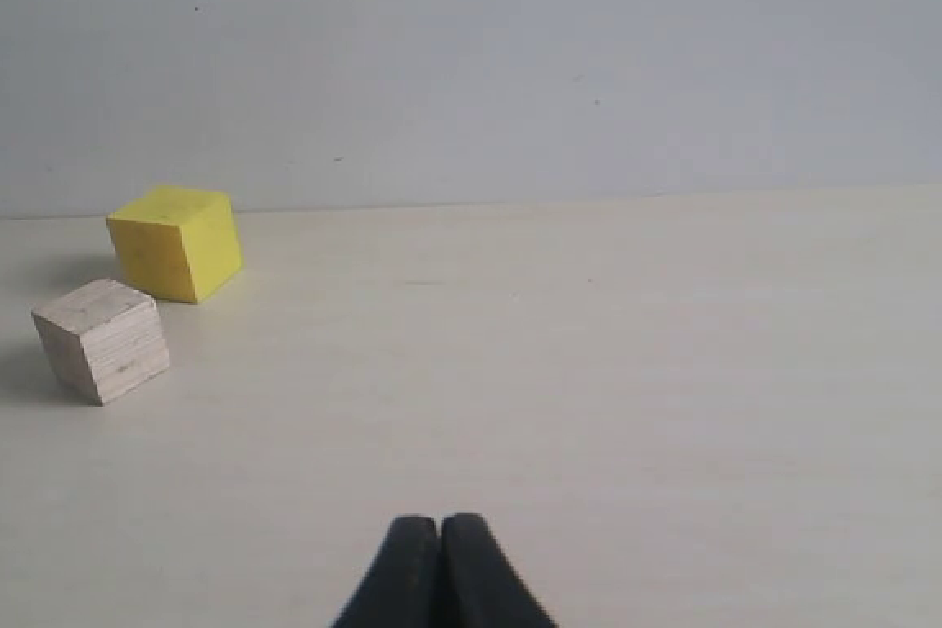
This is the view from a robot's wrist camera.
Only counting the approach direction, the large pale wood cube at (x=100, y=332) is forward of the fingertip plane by 332 millimetres.
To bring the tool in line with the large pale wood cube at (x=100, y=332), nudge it left.
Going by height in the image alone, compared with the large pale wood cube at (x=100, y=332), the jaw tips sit lower.
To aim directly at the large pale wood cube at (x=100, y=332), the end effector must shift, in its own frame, down.
